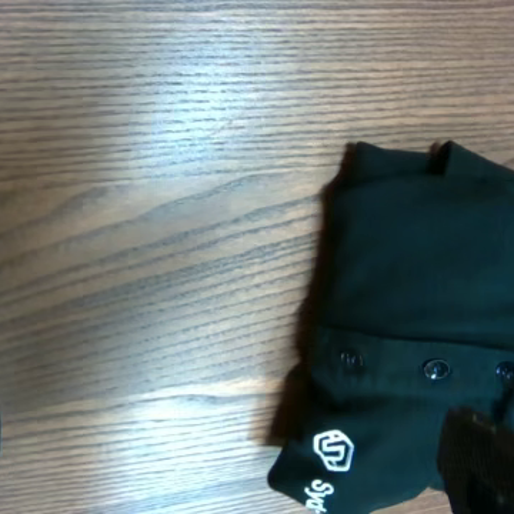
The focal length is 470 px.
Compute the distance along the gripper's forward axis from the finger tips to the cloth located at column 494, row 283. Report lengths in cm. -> 14.5 centimeters
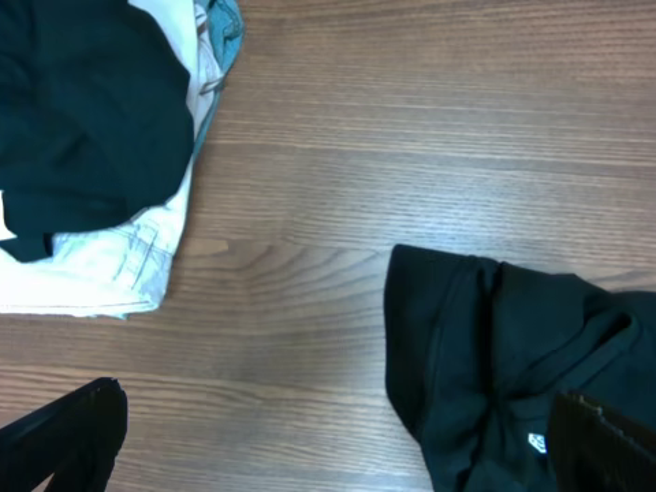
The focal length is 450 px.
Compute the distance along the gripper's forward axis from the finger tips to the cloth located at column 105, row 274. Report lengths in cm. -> 19.5 centimeters
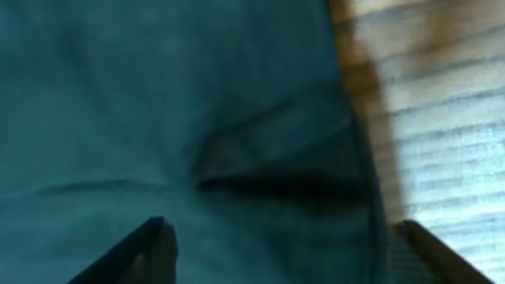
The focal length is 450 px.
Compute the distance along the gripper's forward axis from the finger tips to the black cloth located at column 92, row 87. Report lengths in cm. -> 5.1 centimeters
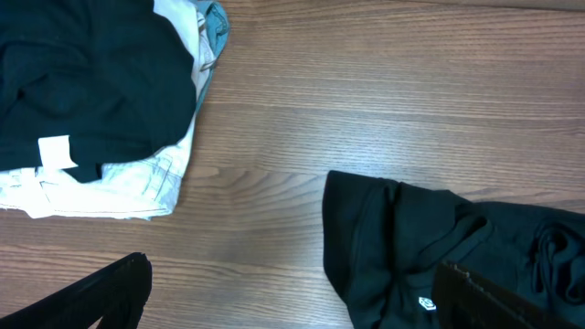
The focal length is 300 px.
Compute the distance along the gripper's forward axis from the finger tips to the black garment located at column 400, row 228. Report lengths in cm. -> 20.2 centimeters
